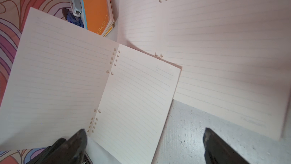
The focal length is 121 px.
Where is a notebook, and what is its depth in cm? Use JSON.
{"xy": [57, 79], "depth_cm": 21.4}
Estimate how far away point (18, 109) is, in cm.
18.9
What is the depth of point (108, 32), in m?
0.347
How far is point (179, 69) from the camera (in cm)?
18.3
